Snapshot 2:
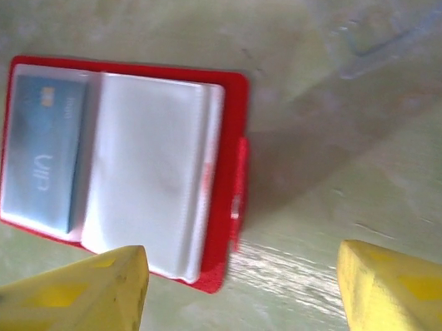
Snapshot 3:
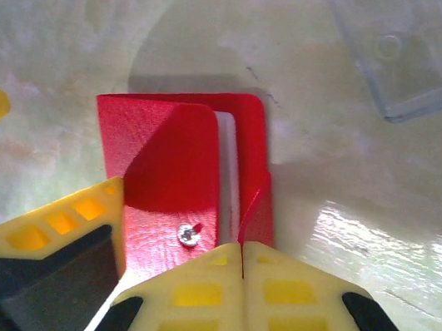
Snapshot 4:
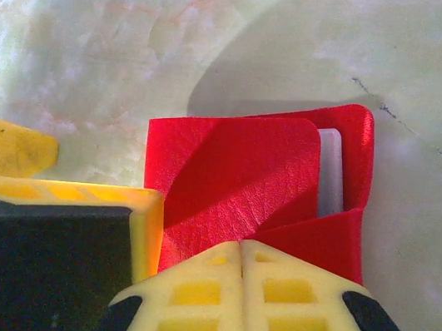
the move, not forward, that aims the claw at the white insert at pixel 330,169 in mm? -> 23 millimeters right, 27 millimeters up
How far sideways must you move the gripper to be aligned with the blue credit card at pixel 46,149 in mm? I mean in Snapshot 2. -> 110 millimeters left
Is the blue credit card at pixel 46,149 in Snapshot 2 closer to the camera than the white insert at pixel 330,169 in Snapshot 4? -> no
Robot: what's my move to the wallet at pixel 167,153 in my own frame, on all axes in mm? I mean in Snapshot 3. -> 29 millimeters left, 10 millimeters up, 46 millimeters forward
